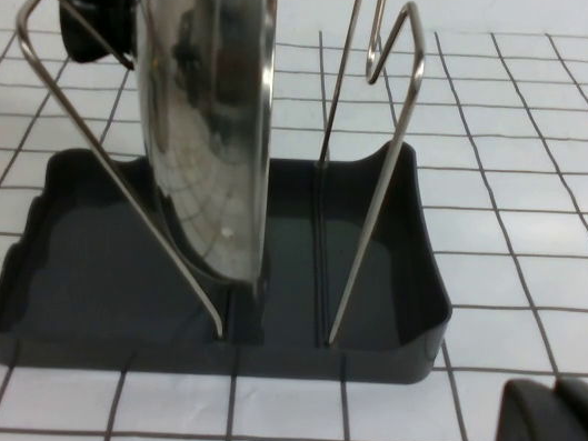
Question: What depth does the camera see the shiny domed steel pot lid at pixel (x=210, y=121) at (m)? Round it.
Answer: I'd say 0.18 m.

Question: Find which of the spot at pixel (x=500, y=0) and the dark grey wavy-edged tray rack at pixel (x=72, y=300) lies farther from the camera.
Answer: The spot at pixel (x=500, y=0) is more distant.

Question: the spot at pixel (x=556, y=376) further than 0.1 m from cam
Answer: yes

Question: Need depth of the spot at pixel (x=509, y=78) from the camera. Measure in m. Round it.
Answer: It's 0.54 m away.

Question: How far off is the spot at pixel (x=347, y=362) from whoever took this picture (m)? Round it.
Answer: The camera is 0.30 m from the spot at pixel (x=347, y=362).

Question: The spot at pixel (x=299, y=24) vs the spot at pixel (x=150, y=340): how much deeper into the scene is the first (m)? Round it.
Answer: About 0.28 m.

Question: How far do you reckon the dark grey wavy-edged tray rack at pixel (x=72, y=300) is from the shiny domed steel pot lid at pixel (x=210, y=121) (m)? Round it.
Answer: Around 0.19 m, point to point.

